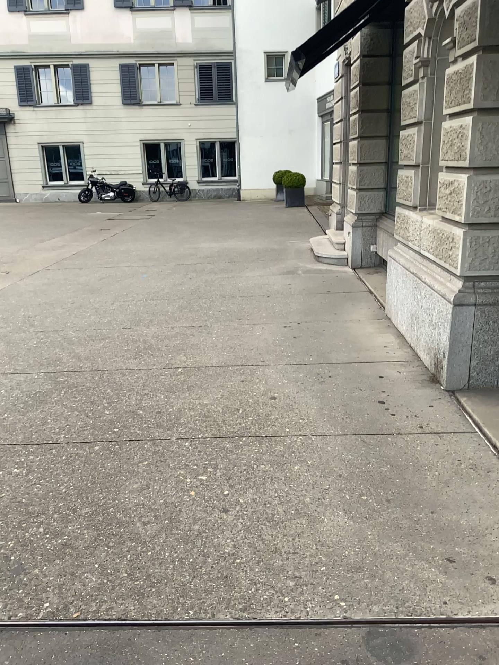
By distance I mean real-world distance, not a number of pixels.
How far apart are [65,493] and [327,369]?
6.96 ft

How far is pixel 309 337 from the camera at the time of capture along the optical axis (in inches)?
192

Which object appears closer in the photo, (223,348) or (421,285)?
(421,285)

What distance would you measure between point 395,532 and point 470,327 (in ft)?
5.21

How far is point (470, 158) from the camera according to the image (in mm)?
3172

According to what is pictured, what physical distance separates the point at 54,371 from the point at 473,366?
9.84 ft

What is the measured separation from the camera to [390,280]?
472cm

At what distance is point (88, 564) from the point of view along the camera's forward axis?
7.15ft

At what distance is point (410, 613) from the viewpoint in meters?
1.88

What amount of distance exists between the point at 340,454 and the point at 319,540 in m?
0.71

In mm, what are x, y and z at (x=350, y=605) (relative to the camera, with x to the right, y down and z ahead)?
(354, 969, 1916)

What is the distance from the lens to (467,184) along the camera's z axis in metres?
3.21

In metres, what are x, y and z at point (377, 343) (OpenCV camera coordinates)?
(1.09, 0.15, 4.70)

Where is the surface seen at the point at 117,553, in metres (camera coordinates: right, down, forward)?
(-0.53, 0.92, 2.23)

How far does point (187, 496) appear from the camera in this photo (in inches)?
102

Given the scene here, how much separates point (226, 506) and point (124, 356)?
2.26 m

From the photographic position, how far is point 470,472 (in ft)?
8.88

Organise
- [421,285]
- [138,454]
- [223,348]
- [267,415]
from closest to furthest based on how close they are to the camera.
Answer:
[138,454], [267,415], [421,285], [223,348]

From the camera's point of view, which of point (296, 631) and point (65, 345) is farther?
point (65, 345)

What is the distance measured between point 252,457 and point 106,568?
99 cm

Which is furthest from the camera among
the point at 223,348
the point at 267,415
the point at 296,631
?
the point at 223,348

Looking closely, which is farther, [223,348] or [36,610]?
[223,348]

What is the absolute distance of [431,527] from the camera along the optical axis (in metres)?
2.32
